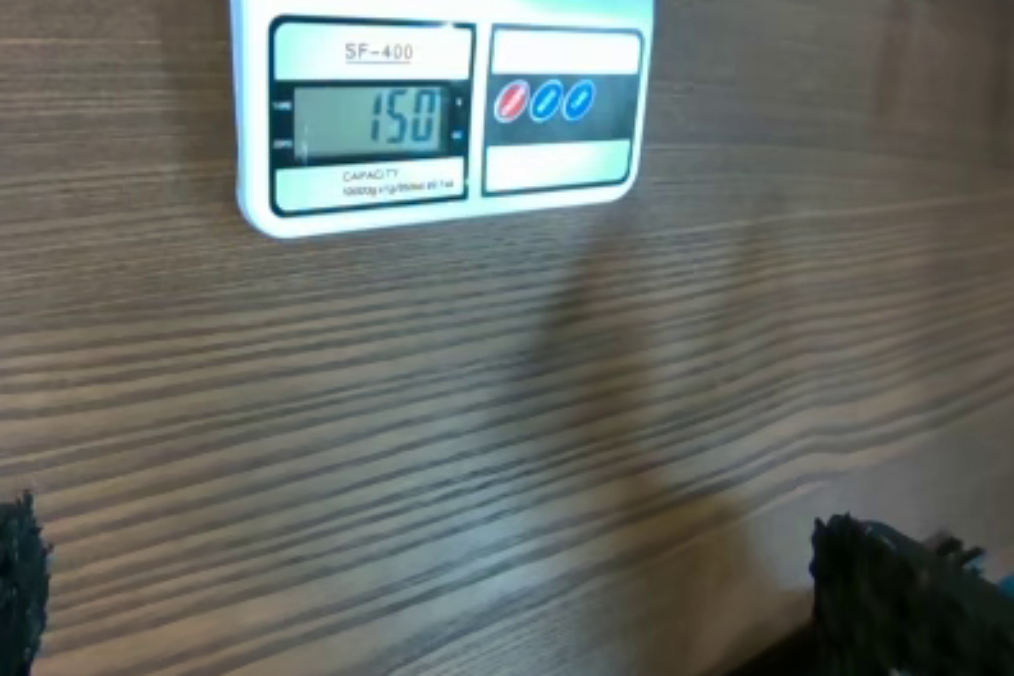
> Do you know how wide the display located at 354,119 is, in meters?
0.019 m
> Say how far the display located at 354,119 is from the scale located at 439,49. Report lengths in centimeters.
3.4 cm
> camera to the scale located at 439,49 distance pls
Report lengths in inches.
9.9 in
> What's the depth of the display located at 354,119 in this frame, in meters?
0.241 m
